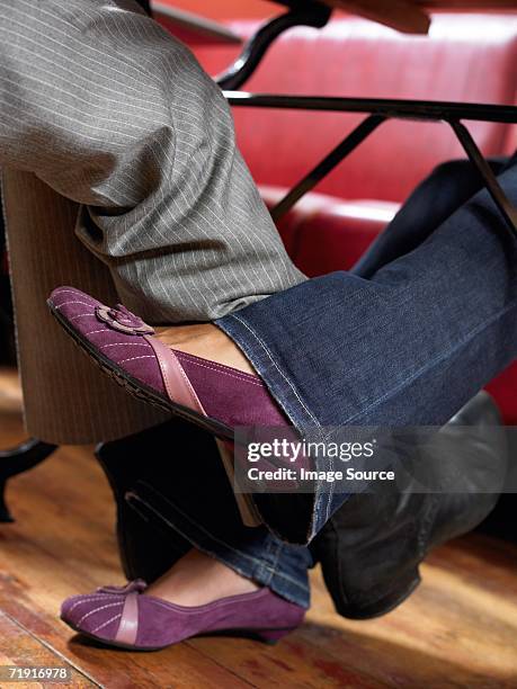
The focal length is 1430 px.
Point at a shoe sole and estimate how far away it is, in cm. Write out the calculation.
Location: (202, 635)
Opposite edges: (73, 631), (294, 628)
Size in pixels = sqrt((294 - 73)^2 + (631 - 628)^2) = 221 px
Physical size: about 22.0 cm
Distance from the camera = focal length * physical size / size in pixels = 1430 * 22.0 / 221 = 142.4 cm
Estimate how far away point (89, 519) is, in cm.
174.8
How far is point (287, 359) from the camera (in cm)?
118.1
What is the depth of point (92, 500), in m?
1.828
